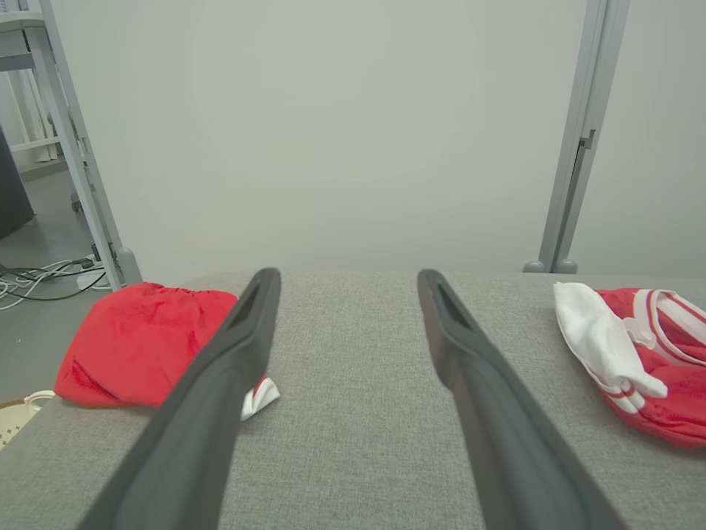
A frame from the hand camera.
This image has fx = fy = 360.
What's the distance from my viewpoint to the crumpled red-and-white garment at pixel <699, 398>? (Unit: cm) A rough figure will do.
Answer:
23
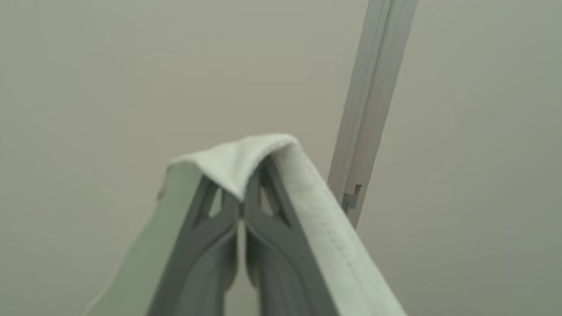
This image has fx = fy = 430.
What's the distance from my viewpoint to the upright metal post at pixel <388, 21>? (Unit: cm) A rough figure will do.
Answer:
52
